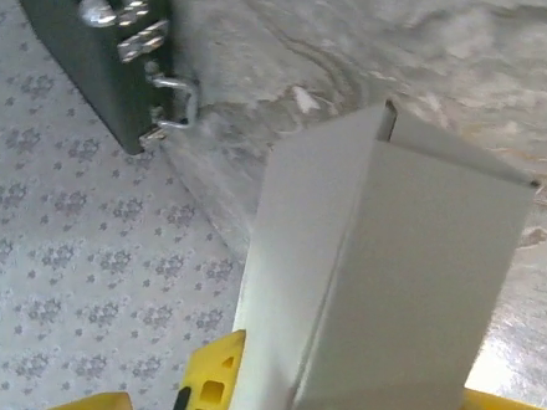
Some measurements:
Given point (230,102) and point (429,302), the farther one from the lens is point (230,102).
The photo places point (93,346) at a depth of 0.766 m.
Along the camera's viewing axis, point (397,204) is 0.068 m out.
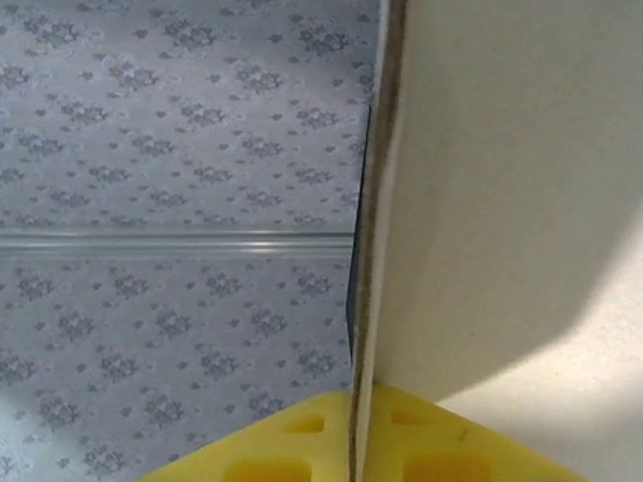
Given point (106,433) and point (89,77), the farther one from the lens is point (106,433).
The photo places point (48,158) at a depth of 0.739 m.
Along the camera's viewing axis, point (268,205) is 0.846 m out.
